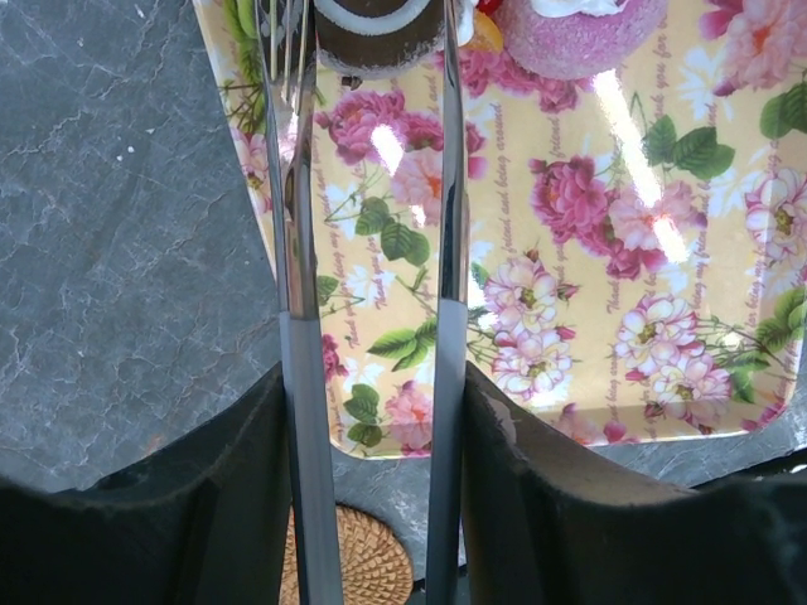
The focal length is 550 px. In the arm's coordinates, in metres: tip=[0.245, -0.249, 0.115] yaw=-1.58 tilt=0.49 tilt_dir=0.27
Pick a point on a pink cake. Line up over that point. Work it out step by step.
Pink cake: pixel (571, 47)
Spot straight below the gripper: (409, 256)
Error right in the picture ≈ 0.052 m
Error up in the picture ≈ 0.081 m
Picture right, in the arm's axes = (cos(yaw), sin(yaw)) = (cos(-1.58), sin(-1.58)) = (-0.009, -1.000)
Picture up, in the arm's axes = (-sin(yaw), cos(yaw)) = (1.000, -0.009)
Move = error right × picture right + error up × picture up = 0.052 × (-0.009, -1.000) + 0.081 × (1.000, -0.009) = (0.081, -0.053) m
New position = tip + move = (0.245, -0.249) + (0.081, -0.053) = (0.326, -0.302) m
Length of the move = √(0.081² + (-0.053)²) = 0.097 m
Lined up before the move (within 0.02 m)? 0.097 ≥ 0.02, so no
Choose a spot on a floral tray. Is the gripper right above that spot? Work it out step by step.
Floral tray: pixel (650, 167)
Spot straight below the gripper: (409, 256)
Error right in the picture ≈ 0.093 m
Error up in the picture ≈ 0.041 m
Picture right, in the arm's axes = (cos(yaw), sin(yaw)) = (cos(-1.58), sin(-1.58)) = (-0.009, -1.000)
Picture up, in the arm's axes = (-sin(yaw), cos(yaw)) = (1.000, -0.009)
Move = error right × picture right + error up × picture up = 0.093 × (-0.009, -1.000) + 0.041 × (1.000, -0.009) = (0.040, -0.093) m
New position = tip + move = (0.245, -0.249) + (0.040, -0.093) = (0.285, -0.342) m
Length of the move = √(0.040² + (-0.093)²) = 0.101 m
Lined up (within 0.02 m)? 0.101 ≥ 0.02, so no
